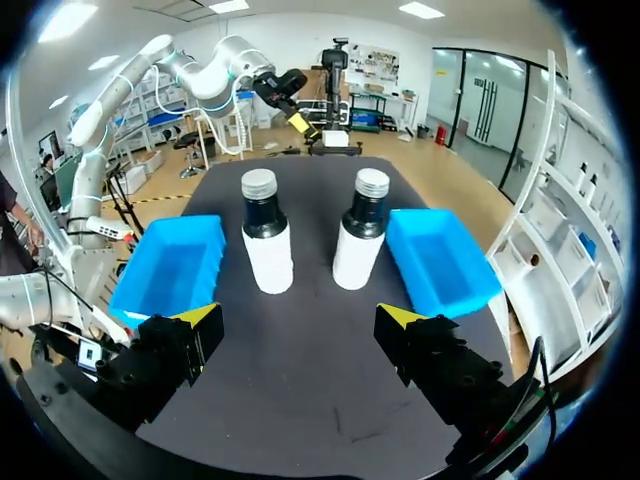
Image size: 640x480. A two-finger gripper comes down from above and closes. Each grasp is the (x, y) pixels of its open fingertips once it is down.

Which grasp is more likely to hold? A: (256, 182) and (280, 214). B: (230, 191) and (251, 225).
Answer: A

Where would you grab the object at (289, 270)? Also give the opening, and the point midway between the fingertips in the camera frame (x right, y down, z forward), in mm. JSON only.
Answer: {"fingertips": [[235, 205], [286, 198]], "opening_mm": 60, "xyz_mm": [-54, -37, 238]}

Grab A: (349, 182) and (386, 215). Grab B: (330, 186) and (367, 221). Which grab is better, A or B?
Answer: A

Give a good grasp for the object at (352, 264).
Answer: [[344, 194], [392, 206]]

